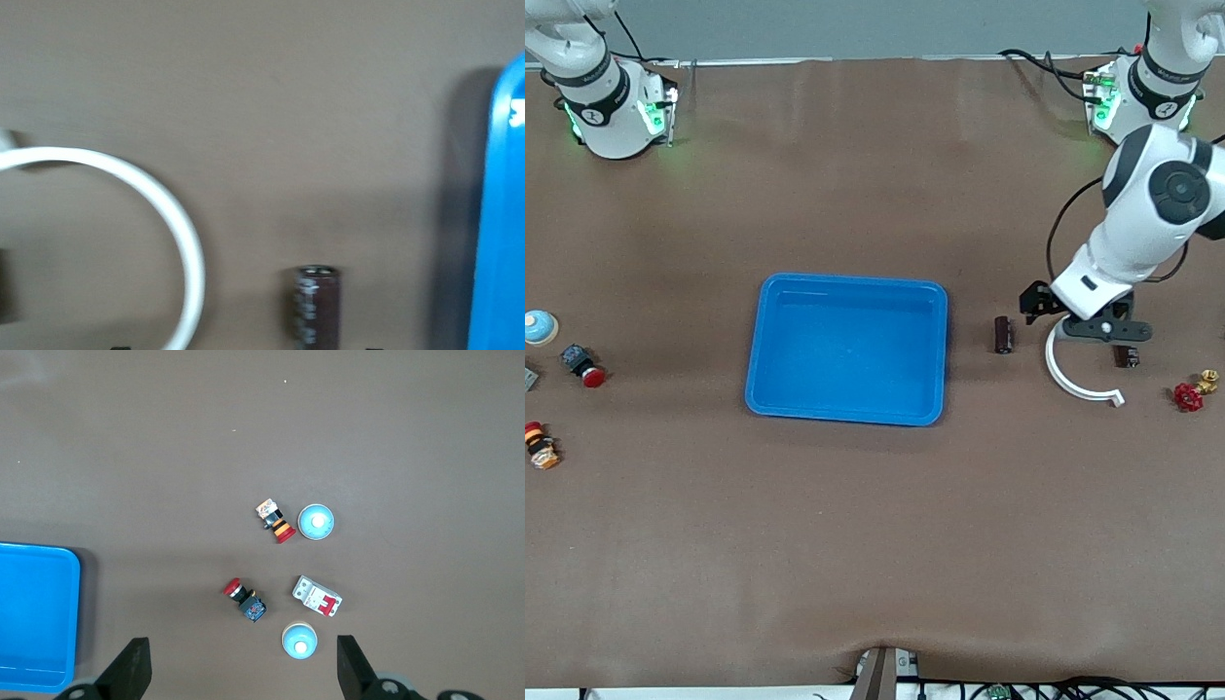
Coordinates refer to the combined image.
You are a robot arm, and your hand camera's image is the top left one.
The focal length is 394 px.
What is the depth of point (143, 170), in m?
0.25
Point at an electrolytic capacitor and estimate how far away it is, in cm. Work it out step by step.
Position in the image: (317, 316)
Endpoints: (295, 316), (339, 316)
Size in pixels = 339 − 295 = 44 px
Real size ≈ 2.9 cm
Distance from the camera = focal length × real size / size in pixels = 394 × 2.9 / 44 = 26.0 cm
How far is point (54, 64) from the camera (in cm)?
23.7
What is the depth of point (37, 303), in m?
0.25
